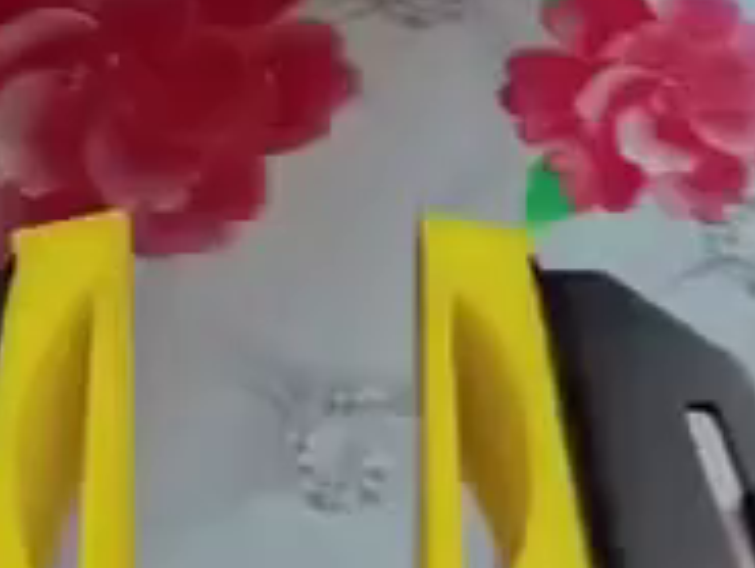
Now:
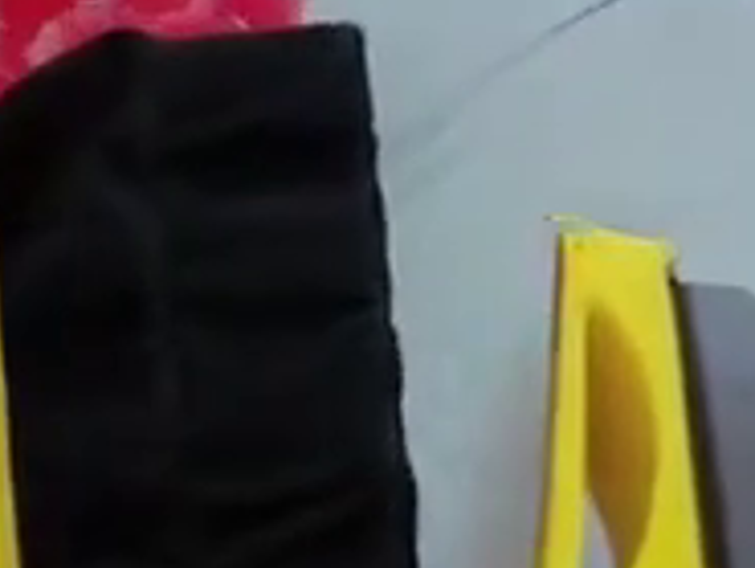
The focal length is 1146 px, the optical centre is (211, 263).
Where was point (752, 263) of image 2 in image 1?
out of view
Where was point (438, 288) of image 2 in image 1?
out of view
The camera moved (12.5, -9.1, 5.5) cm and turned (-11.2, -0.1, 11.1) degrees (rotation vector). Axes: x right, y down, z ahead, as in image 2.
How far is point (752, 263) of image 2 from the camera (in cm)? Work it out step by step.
Same point in image 1: out of view, so can't triangulate
Estimated depth ≈ 17.4 cm
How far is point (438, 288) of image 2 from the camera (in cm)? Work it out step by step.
Same point in image 1: out of view, so can't triangulate
Estimated depth ≈ 18.9 cm
